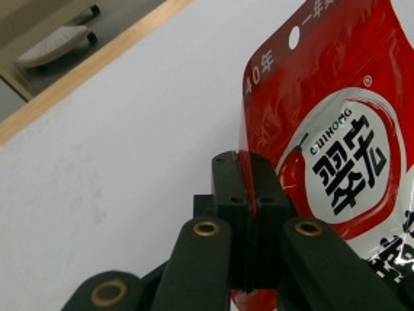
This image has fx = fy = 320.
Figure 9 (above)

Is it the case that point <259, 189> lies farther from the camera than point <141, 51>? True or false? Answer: False
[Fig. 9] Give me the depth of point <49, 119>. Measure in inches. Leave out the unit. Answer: 13.6
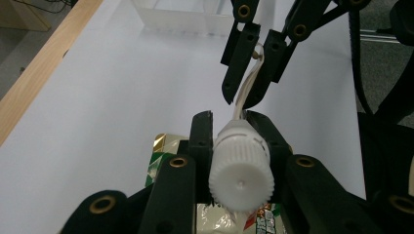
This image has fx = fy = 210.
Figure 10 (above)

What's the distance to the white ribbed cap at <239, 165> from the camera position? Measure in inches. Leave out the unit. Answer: 2.7
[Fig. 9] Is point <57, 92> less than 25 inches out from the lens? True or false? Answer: True
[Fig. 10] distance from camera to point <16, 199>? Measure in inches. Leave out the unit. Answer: 10.9
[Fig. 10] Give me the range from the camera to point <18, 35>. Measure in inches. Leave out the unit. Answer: 54.8
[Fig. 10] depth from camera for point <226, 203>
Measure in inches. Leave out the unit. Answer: 2.9
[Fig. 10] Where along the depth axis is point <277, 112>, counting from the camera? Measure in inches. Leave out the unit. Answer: 11.7
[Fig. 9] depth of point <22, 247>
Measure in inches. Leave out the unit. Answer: 9.8
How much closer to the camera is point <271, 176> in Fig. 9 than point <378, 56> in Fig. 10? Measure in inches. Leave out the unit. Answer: 32.6
